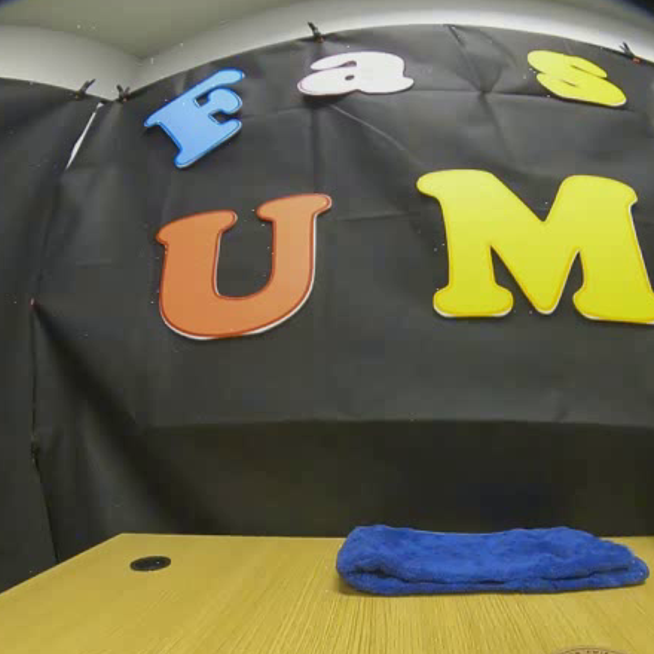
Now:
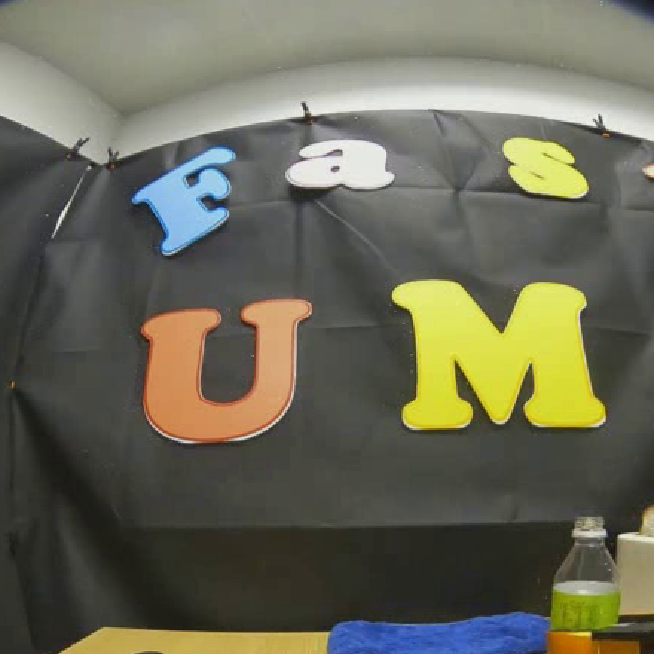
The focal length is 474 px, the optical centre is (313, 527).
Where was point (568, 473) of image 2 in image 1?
[625, 373]
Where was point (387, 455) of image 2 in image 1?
[417, 344]
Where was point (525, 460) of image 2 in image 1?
[575, 355]
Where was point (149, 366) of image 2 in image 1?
[165, 269]
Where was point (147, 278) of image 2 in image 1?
[162, 191]
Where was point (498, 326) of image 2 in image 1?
[538, 214]
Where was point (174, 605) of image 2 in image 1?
[193, 503]
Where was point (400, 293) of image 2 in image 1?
[426, 182]
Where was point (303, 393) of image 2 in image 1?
[324, 282]
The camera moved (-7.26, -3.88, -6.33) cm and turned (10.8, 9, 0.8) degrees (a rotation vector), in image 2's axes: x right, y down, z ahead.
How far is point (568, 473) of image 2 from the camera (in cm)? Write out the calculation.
Match in image 1: (625, 373)
Lens distortion: too large to triangulate
Depth by eye ≈ 66.5 cm
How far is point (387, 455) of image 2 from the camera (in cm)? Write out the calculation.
Match in image 1: (417, 344)
Lens distortion: too large to triangulate
Depth by eye ≈ 70.8 cm
